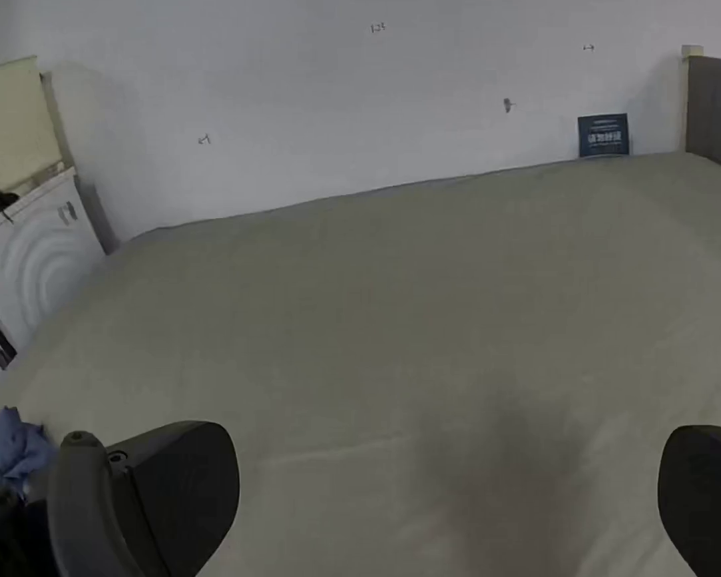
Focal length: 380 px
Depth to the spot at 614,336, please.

~406 mm.

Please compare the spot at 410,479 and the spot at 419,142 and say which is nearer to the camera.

The spot at 410,479.

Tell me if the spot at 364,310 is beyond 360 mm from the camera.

Yes.

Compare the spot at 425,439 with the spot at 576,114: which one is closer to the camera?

The spot at 425,439.

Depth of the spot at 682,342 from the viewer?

~351 mm.

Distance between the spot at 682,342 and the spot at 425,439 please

~341 mm.

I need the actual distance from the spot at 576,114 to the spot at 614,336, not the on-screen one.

~847 mm.

